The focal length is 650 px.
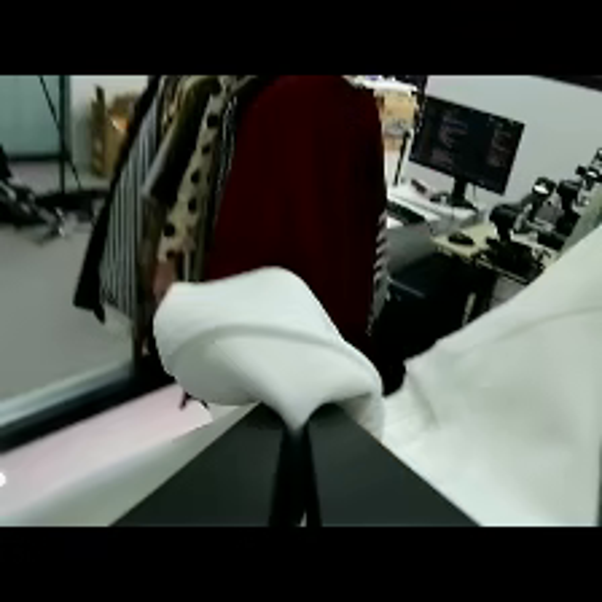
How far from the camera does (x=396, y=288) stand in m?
2.139

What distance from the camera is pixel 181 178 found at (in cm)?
126.2

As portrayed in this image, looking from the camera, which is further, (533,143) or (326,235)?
(533,143)

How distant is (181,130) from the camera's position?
4.008 feet

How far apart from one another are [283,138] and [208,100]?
15.7cm

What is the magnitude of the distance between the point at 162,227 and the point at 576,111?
227.8 cm

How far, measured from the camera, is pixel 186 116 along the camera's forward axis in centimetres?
121.3

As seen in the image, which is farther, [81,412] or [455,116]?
[455,116]

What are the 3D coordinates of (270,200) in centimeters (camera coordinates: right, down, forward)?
(-2.1, -21.4, 124.4)

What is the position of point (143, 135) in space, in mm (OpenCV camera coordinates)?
(-270, -346, 1269)

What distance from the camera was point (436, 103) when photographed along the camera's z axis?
9.062ft

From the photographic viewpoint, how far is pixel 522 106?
2938 mm

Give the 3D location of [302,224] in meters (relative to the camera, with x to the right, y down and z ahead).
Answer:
(0.042, -0.173, 1.279)

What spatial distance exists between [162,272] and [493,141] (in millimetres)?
1862

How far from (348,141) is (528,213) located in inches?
54.00

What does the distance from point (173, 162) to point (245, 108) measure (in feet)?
0.567

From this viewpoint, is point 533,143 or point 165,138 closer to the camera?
point 165,138

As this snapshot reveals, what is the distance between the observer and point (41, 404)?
4.088 feet

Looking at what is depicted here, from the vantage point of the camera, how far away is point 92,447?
119.3 centimetres

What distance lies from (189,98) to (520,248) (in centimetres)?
157.6

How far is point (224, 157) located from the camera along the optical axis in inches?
48.52
